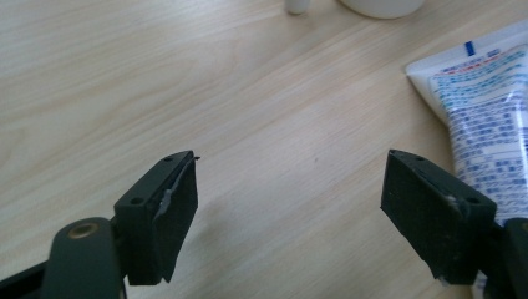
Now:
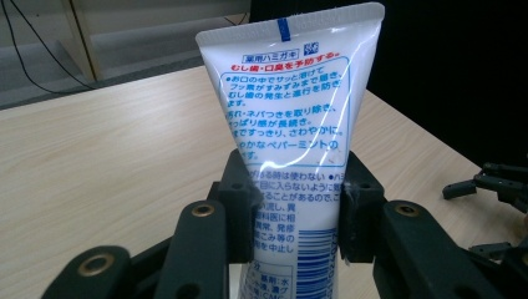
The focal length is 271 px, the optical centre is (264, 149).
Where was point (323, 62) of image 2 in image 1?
moved
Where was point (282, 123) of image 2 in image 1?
moved
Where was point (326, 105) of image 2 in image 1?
moved
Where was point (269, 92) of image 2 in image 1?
moved
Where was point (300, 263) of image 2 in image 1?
moved
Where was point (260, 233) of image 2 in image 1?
moved
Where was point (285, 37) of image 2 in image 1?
moved
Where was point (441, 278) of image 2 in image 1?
on the gripper
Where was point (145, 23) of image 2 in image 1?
out of view
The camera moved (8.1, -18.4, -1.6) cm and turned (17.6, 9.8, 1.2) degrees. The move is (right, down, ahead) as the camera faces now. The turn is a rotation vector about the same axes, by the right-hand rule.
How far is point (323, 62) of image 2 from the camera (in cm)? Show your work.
Match in image 1: it moved, so can't triangulate
Estimated depth ≈ 8.2 cm
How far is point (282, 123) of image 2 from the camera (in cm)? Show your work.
Match in image 1: it moved, so can't triangulate
Estimated depth ≈ 8.2 cm
